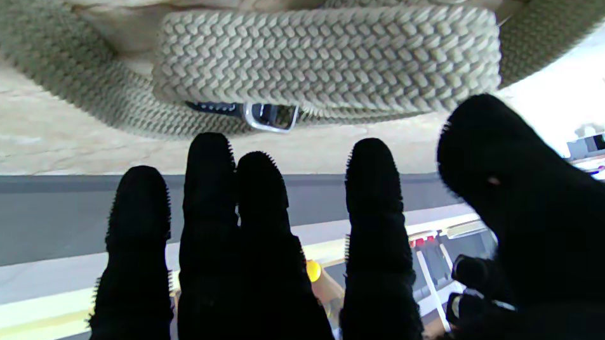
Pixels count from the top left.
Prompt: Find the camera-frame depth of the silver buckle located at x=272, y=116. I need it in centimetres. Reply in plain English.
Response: The range from the camera to the silver buckle located at x=272, y=116 is 17.5cm.

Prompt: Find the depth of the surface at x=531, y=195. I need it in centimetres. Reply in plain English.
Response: The range from the camera to the surface at x=531, y=195 is 6.4cm.

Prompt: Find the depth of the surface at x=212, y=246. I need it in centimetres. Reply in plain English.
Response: The range from the camera to the surface at x=212, y=246 is 9.7cm.

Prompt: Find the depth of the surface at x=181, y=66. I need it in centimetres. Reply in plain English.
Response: The range from the camera to the surface at x=181, y=66 is 12.1cm.

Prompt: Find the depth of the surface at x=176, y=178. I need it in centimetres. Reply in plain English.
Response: The range from the camera to the surface at x=176, y=178 is 42.7cm.

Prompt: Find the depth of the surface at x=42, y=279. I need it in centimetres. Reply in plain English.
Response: The range from the camera to the surface at x=42, y=279 is 30.4cm.

